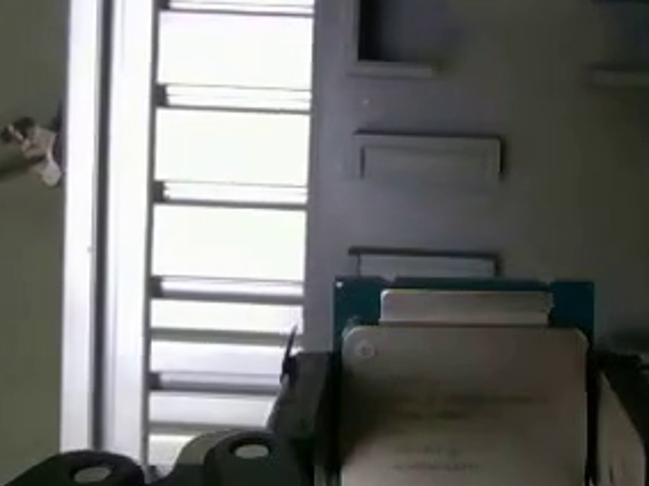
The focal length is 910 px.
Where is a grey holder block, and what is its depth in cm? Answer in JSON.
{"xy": [381, 157], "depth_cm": 35.4}
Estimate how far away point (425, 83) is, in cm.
36.2
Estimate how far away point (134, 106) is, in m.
0.371
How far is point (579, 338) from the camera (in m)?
0.156
